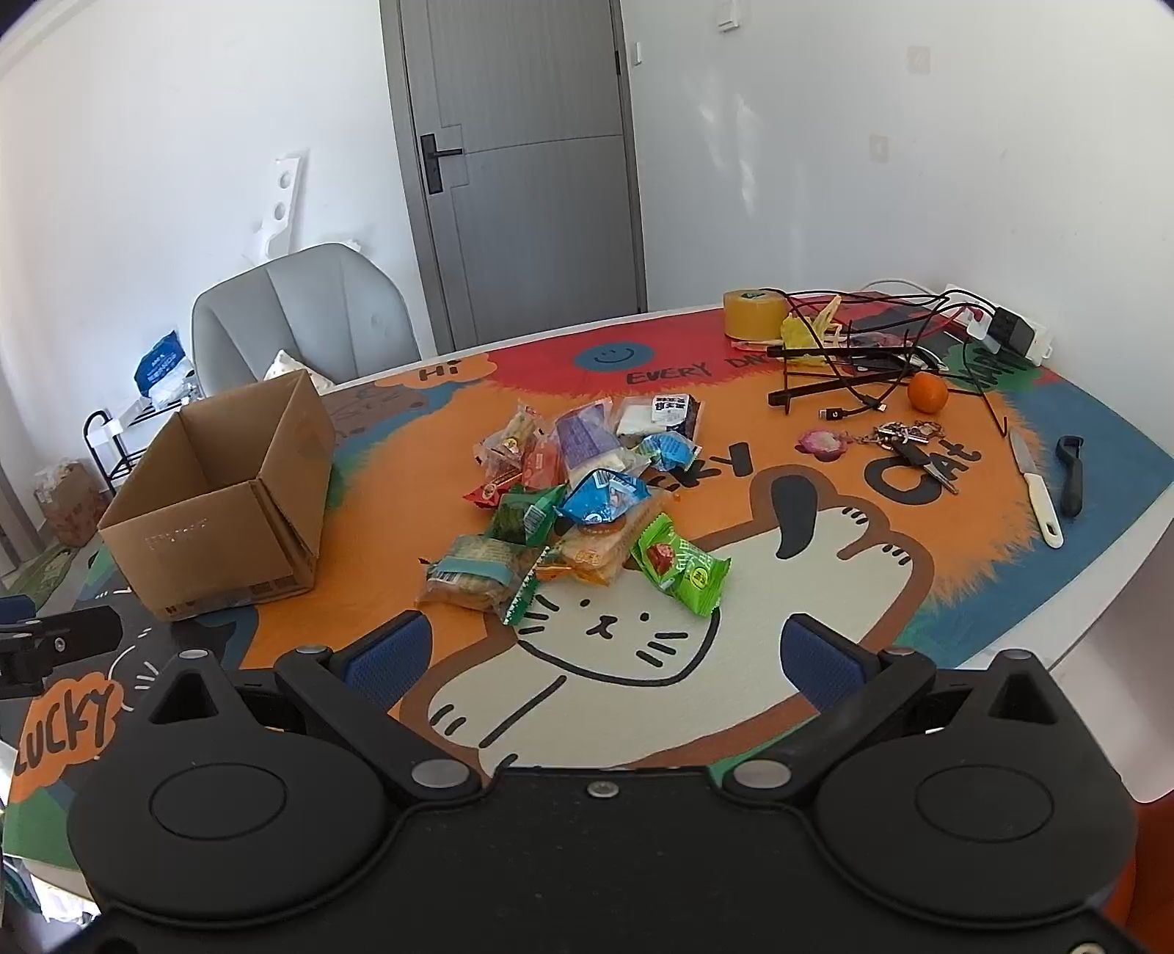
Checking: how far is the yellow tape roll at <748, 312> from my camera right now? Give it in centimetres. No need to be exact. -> 62 cm
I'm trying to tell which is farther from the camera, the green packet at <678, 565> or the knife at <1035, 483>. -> The knife
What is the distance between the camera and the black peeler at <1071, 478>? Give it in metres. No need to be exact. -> 0.34 m
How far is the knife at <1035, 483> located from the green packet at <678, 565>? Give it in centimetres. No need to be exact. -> 33 cm
